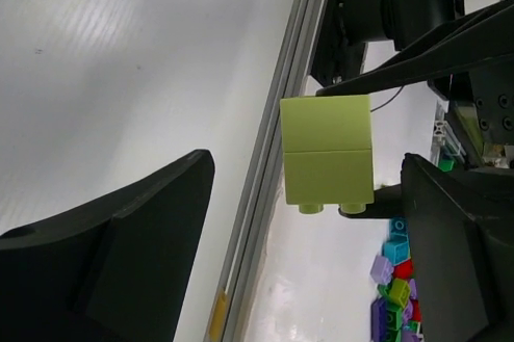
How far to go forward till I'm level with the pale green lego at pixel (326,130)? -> 0.6 centimeters
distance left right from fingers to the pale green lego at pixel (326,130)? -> 0.9 centimeters right
